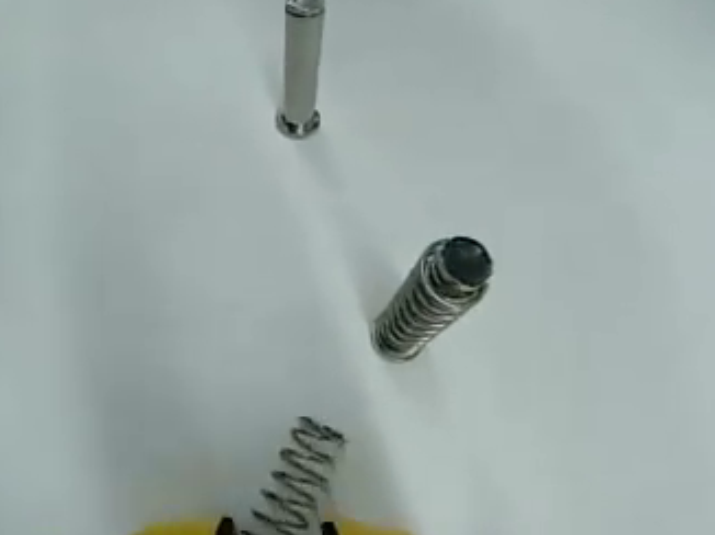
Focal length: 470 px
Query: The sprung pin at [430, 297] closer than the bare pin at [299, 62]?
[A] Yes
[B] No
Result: A
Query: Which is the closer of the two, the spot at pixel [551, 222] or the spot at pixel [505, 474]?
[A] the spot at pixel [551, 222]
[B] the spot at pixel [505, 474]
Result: B
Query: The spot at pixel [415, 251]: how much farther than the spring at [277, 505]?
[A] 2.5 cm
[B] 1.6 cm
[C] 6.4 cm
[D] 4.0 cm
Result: D
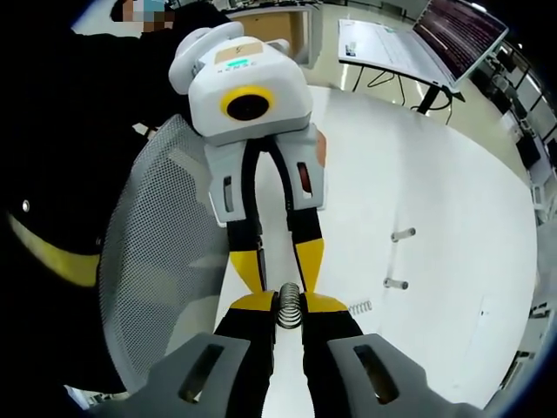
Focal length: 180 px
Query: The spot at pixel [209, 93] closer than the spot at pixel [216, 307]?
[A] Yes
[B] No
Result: A
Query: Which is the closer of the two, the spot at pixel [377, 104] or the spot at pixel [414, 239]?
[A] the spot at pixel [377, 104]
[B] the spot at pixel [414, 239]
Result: B
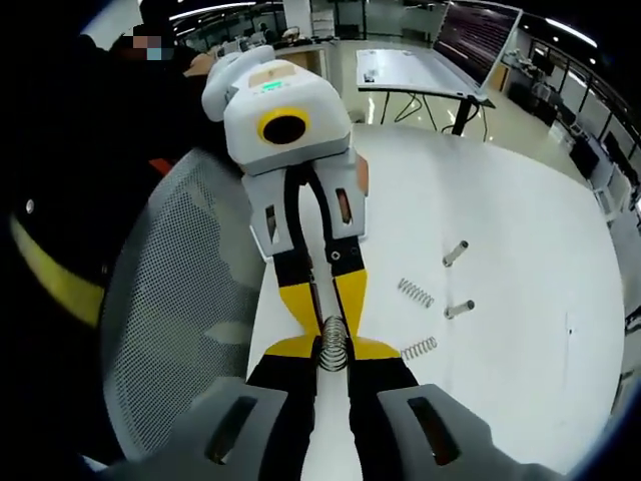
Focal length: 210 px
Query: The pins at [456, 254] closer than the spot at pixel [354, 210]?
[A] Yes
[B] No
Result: B
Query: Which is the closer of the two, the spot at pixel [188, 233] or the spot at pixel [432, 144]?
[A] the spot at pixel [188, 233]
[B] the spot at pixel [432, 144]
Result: A
